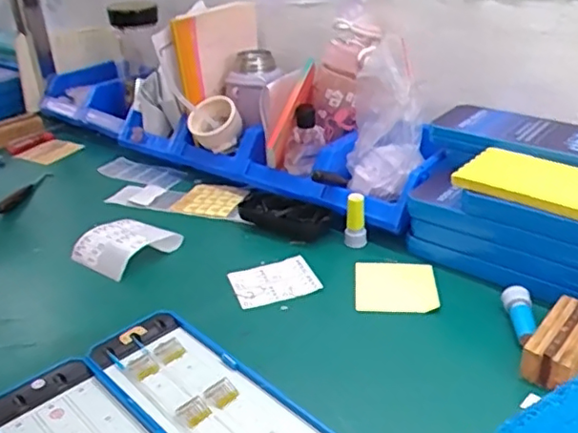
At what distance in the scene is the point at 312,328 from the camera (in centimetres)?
57.6

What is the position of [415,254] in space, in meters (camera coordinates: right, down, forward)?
(0.140, 0.042, 0.672)

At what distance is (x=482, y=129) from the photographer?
2.182ft

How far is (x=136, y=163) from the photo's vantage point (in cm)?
92.4

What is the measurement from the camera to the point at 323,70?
0.78 m

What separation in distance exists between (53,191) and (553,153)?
27.05 inches

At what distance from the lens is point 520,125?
675 millimetres

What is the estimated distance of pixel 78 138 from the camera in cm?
105.4

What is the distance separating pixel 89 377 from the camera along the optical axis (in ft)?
1.67

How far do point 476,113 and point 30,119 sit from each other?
80.6cm

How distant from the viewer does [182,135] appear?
0.86 m

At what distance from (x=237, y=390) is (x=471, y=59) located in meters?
0.48

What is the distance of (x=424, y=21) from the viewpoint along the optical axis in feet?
2.42

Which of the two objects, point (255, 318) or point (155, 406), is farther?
point (255, 318)

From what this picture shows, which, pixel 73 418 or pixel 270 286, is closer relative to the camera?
pixel 73 418

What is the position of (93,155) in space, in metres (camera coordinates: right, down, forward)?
(-0.329, -0.102, 1.028)

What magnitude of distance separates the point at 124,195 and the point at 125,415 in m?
0.43

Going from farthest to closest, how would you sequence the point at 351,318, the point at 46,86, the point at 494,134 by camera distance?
1. the point at 46,86
2. the point at 494,134
3. the point at 351,318

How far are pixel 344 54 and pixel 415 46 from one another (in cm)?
8.8

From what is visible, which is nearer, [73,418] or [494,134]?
[73,418]

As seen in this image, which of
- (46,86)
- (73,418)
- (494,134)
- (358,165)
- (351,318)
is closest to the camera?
(73,418)

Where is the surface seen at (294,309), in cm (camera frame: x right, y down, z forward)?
(0.5, 9.1, 59.3)

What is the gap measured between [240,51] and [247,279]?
1.211 feet
